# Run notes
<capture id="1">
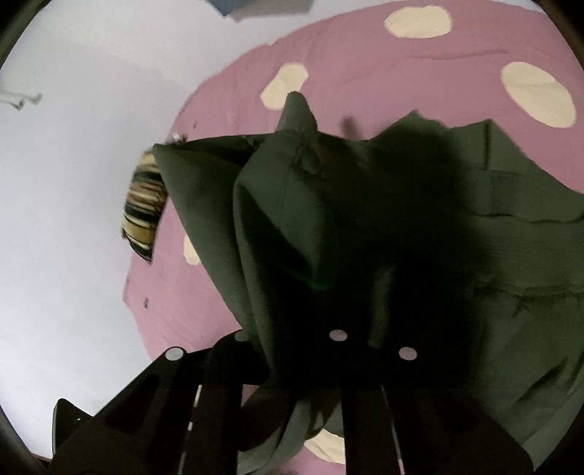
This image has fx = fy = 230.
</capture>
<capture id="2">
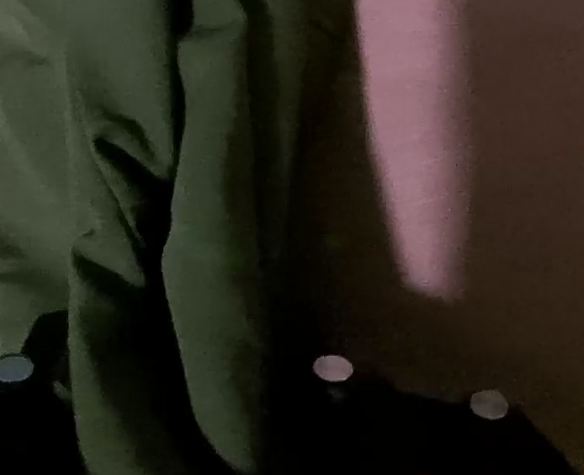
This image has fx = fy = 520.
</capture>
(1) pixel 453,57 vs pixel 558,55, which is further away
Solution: Pixel 453,57 is further.
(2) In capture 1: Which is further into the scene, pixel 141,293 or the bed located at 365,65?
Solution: Farther: pixel 141,293
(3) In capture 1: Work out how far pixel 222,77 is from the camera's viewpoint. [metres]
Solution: 0.513 m.
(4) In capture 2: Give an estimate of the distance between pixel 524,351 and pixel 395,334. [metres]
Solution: Straight line: 0.038 m.
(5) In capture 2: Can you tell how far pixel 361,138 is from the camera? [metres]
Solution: The camera is 0.151 m from pixel 361,138.
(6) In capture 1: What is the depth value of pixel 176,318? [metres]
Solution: Around 0.415 m.
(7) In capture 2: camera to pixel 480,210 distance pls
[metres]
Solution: About 0.124 m.
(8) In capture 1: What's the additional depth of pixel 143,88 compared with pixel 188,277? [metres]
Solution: Around 0.292 m, I think.
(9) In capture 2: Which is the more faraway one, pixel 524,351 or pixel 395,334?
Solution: Probably pixel 395,334.
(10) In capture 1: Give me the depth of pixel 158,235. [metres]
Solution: Looks like 0.577 m.
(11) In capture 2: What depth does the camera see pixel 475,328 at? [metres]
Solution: Pixel 475,328 sits about 0.123 m away.
